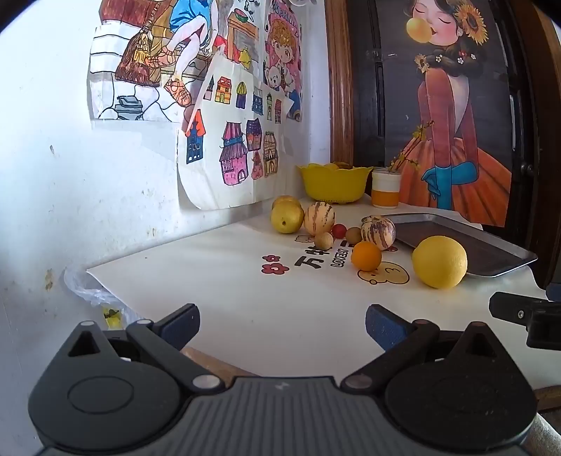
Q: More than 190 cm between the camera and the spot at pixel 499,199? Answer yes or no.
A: no
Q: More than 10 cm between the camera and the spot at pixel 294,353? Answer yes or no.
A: yes
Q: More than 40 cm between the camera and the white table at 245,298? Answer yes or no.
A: no
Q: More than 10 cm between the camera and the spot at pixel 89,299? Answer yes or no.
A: yes
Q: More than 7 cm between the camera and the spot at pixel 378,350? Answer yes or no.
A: yes
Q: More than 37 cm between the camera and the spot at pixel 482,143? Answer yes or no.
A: yes
